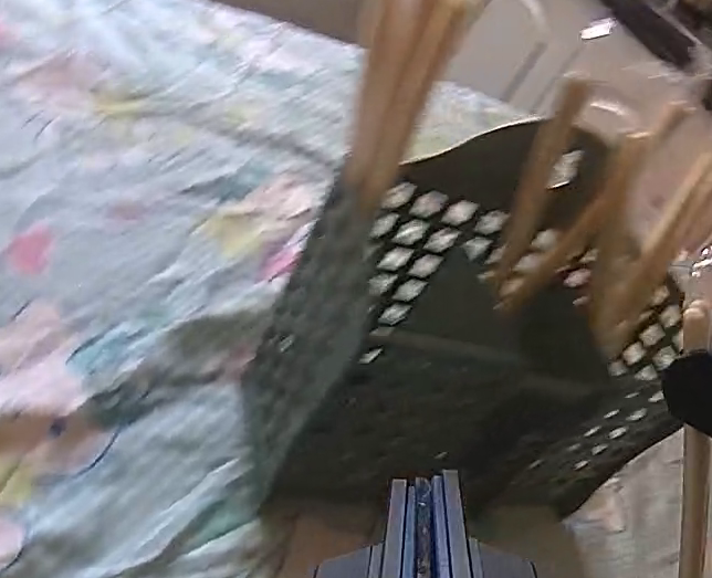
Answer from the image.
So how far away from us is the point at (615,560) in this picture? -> 319mm.
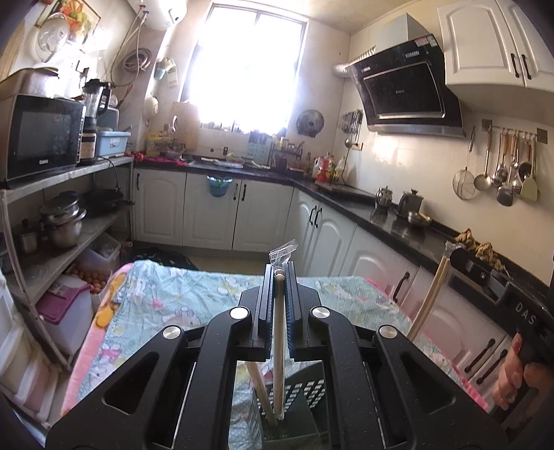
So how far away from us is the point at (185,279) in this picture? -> 517mm.
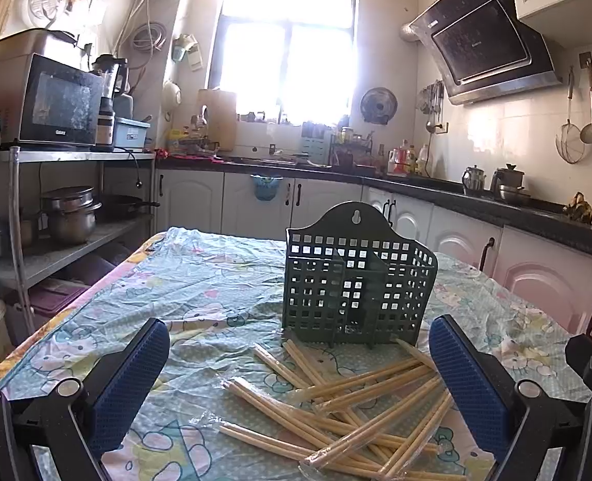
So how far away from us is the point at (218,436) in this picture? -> 208mm.
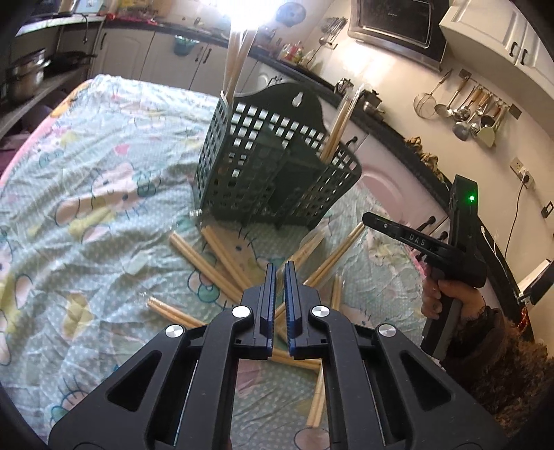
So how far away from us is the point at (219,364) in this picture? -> 51mm.
